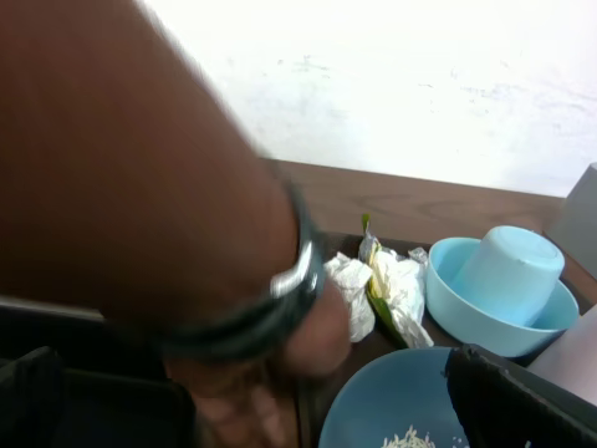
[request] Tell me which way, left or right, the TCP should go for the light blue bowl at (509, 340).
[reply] Right
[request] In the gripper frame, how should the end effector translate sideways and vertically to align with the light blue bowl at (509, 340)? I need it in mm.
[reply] 195 millimetres right, 141 millimetres down
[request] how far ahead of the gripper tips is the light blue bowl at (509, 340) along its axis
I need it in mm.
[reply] 165 millimetres
